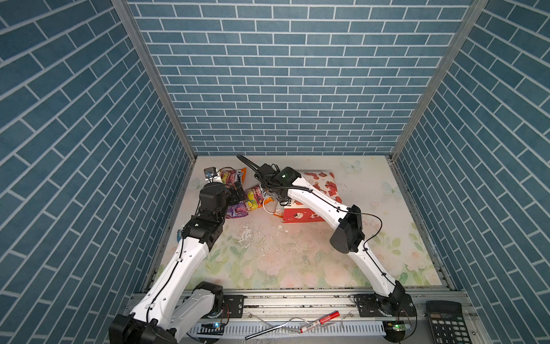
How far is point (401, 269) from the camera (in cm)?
84.4
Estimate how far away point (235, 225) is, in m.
0.966
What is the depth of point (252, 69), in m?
0.901
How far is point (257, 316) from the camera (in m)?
0.743
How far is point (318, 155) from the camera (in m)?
1.280
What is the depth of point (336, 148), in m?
1.252
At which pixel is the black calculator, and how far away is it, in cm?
(447, 325), 69.8 cm
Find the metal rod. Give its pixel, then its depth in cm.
(282, 326), 70.5 cm
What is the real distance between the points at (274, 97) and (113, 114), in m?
0.623
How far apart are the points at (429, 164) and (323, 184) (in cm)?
50.9
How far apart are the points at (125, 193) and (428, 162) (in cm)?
126.6
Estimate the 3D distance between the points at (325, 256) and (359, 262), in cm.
25.2
